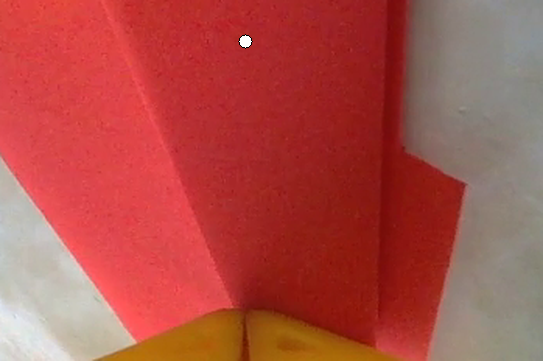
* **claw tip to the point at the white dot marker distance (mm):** 47
